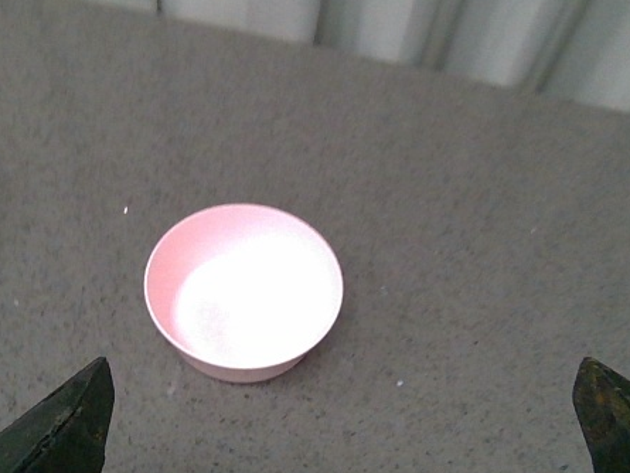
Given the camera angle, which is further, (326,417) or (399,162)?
(399,162)

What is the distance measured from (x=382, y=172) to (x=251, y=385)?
227mm

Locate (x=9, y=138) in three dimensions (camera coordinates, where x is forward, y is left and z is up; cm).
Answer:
(45.4, 25.4, 8.2)

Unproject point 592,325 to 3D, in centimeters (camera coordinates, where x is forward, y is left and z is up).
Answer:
(41.3, -19.9, -6.4)

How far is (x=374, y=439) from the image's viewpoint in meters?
0.335

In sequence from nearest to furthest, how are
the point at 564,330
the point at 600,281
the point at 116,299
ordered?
1. the point at 116,299
2. the point at 564,330
3. the point at 600,281

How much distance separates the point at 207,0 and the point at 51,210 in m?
0.305

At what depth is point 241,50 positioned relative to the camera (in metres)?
0.580

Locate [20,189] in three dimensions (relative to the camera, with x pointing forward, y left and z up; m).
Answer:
(0.421, 0.226, 0.036)

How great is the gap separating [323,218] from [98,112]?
0.224m

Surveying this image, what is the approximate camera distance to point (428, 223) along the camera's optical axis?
45.6 cm

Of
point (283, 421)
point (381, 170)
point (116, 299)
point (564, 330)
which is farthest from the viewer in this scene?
point (381, 170)

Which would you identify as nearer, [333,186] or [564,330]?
[564,330]

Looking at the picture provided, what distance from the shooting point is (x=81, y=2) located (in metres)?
0.598

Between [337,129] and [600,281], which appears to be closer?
[600,281]

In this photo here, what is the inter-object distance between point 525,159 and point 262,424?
349mm

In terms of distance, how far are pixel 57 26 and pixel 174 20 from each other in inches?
4.70

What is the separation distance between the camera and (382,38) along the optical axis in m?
0.599

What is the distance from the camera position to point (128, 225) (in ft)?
1.353

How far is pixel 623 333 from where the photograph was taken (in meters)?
0.412

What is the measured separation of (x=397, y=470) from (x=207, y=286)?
16.7cm

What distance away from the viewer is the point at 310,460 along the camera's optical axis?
0.322 meters

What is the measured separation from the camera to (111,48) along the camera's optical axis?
0.552 meters
